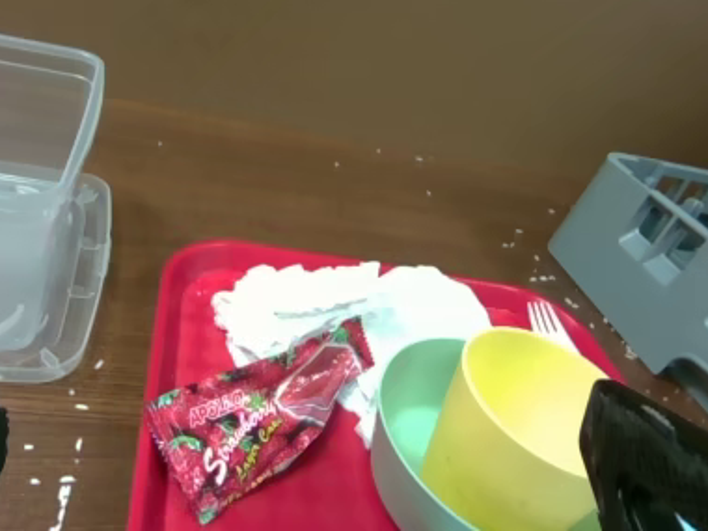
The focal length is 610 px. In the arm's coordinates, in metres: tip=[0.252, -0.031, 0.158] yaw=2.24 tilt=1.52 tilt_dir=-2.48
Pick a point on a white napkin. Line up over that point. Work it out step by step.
White napkin: pixel (414, 306)
Where the gripper would land: below the picture
Offset right in the picture: about 0.114 m
Offset up in the picture: about 0.226 m
Picture right, in the arm's axes = (cos(yaw), sin(yaw)) = (cos(2.24), sin(2.24)) = (-0.620, 0.784)
Picture up, in the arm's axes = (-sin(yaw), cos(yaw)) = (-0.784, -0.620)
Move = offset right * picture right + offset up * picture up = 0.114 * (-0.620, 0.784) + 0.226 * (-0.784, -0.620) = (-0.248, -0.051) m
New position = tip + move = (0.252, -0.031) + (-0.248, -0.051) = (0.004, -0.082) m
Length of the move = sqrt((-0.248)^2 + (-0.051)^2) = 0.253 m
Lined up before moving (within 0.02 m)? 0.253 >= 0.02, so no
